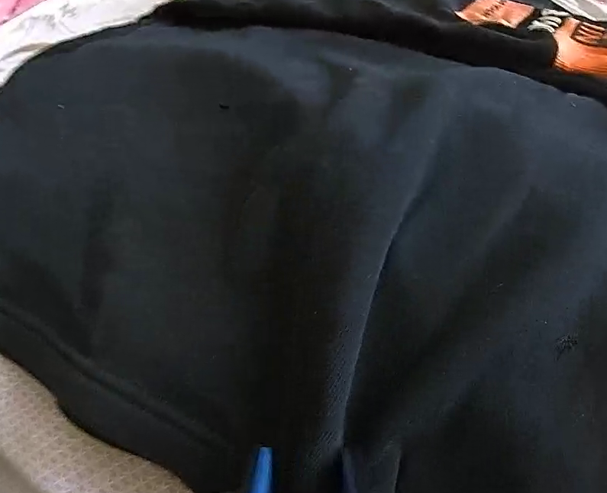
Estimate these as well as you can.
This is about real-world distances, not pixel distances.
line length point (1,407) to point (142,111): 151 millimeters
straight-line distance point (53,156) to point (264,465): 186 millimeters
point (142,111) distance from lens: 216 millimeters
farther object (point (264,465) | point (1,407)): point (1,407)
